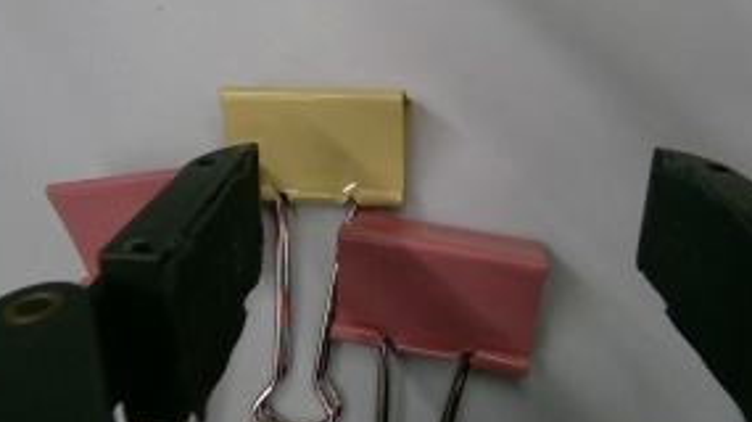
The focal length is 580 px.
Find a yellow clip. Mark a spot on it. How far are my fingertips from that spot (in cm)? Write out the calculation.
Where the fingertips would meet: at (440, 170), depth: about 11.2 cm
Yellow clip: at (328, 133), depth: about 12.9 cm
Forward = object depth - fingertip depth = 12.9 - 11.2 = 1.7 cm
Right of the fingertips: about -2.4 cm
Down from the fingertips: about -0.7 cm
Total distance = sqrt(forward^2 + right^2 + down^2) = sqrt(1.7^2 + (-2.4)^2 + (-0.7)^2) = 3.0 cm
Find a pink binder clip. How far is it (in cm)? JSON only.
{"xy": [98, 204], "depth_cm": 12.3}
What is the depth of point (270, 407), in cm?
12.5
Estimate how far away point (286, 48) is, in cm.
15.3
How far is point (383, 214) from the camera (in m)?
0.13
